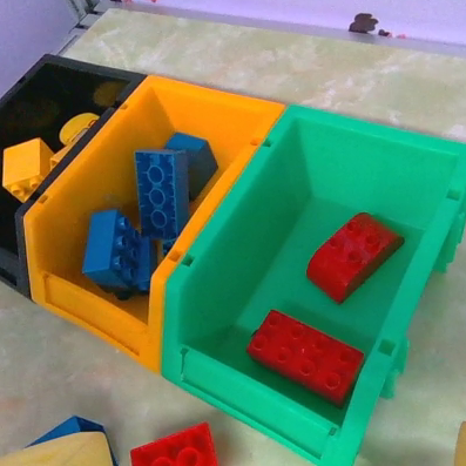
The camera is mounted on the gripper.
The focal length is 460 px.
Q1. From the camera's view, compared with the yellow bin at 99,181, is the red lego at 346,259 right or left? Return JSON.
A1. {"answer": "right"}

Q2. The gripper should back off from the blue brick at 161,169; which way should it move sideways? Return JSON.
A2. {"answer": "right"}

Q3. From the camera's view, compared with the blue lego at 203,166, is the red lego at 346,259 right or left? Return JSON.
A3. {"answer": "right"}

Q4. In image coordinates, must the blue brick at 161,169 move up or down to reach the red lego at 346,259? Return JSON.
A4. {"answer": "down"}

